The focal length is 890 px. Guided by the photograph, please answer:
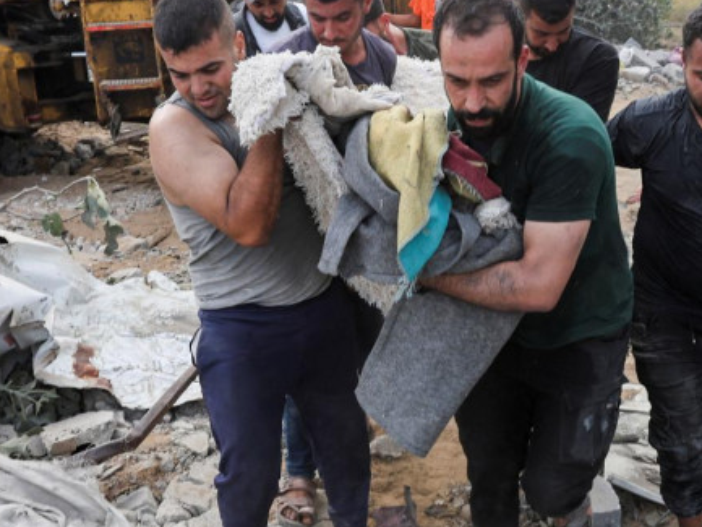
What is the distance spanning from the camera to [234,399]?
92.5 inches

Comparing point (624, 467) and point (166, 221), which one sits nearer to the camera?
point (624, 467)

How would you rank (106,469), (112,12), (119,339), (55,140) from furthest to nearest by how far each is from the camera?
(55,140)
(112,12)
(119,339)
(106,469)

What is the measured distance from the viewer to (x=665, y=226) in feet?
8.39

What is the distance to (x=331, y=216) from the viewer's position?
2048 millimetres

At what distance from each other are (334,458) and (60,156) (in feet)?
18.1

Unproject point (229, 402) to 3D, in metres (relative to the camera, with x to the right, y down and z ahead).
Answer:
(-0.32, 0.36, 2.35)

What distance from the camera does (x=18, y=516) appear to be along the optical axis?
9.64 feet

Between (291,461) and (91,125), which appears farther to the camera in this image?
(91,125)

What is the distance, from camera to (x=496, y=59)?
6.21 ft

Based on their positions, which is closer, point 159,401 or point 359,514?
point 359,514

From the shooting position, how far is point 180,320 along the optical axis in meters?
4.19

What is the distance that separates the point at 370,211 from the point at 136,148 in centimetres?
616

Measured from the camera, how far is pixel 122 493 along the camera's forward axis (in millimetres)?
3225

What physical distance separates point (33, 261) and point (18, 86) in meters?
2.46

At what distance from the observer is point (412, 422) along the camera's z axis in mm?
2148

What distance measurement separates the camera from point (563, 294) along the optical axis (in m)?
2.19

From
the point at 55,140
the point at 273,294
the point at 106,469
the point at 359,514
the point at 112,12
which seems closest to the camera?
the point at 273,294

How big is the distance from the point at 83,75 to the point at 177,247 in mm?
1740

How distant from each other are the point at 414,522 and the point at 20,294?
1903 mm

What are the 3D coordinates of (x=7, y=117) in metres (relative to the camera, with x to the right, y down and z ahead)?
(-2.48, -1.05, 6.27)

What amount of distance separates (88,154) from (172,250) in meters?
2.34

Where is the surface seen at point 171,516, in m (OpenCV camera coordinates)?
(-0.62, 0.86, 3.09)
